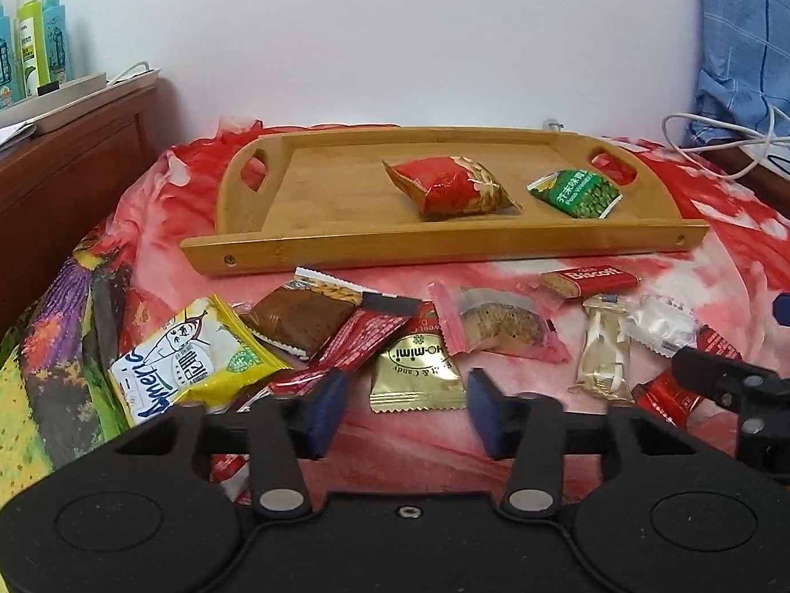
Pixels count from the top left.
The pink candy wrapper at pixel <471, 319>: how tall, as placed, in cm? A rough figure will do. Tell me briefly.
As it sits, the pink candy wrapper at pixel <471, 319> is 2 cm tall.
